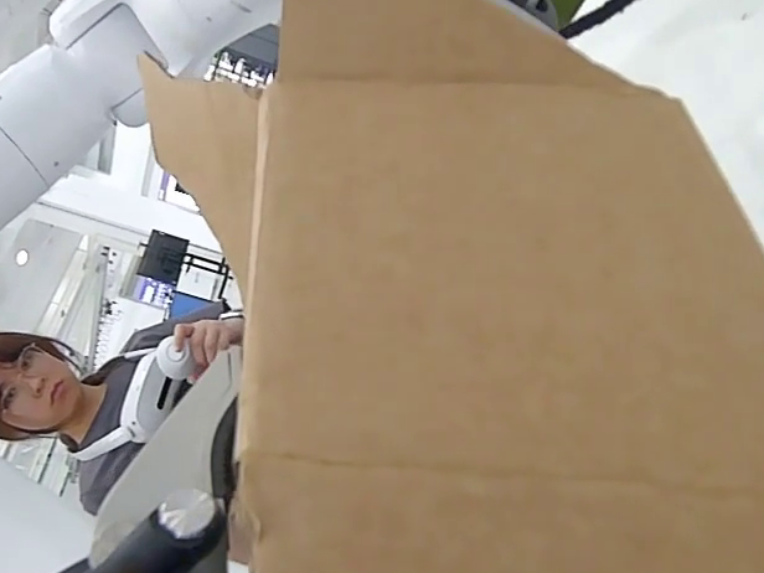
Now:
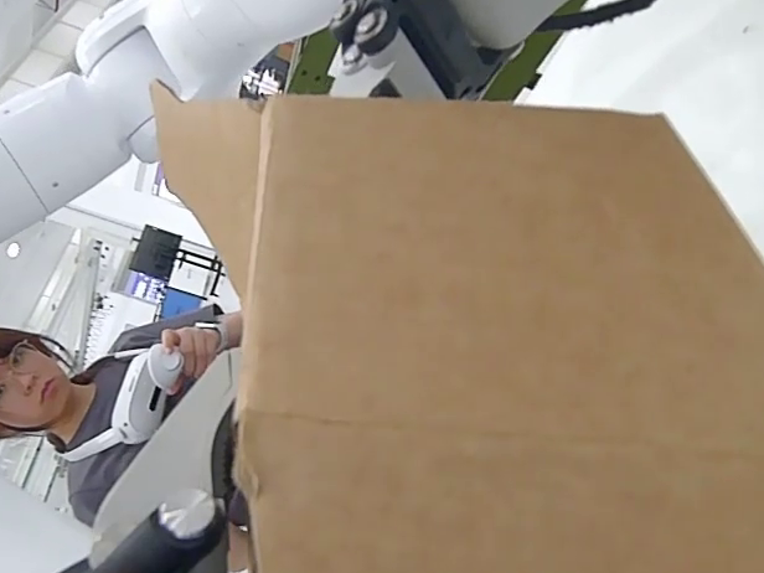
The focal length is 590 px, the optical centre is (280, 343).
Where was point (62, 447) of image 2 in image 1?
[74, 446]
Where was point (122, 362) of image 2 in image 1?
[131, 362]
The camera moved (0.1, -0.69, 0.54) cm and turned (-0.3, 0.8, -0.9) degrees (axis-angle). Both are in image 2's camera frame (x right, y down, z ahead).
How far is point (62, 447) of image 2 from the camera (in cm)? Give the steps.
Match in image 1: (74, 446)
Lens distortion: small
Corrected for the turn = (74, 446) rotated by (0.3, -0.8, 0.9) degrees = (63, 440)
Parallax in y = 440 − 447 = -7 px, too small to triangulate
Estimated depth ≈ 98.1 cm
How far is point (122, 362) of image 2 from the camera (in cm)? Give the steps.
Match in image 1: (131, 362)
Lens distortion: small
Corrected for the turn = (131, 362) rotated by (0.3, -0.8, 0.9) degrees = (122, 357)
Parallax in y = 357 − 362 = -5 px, too small to triangulate
Estimated depth ≈ 98.2 cm
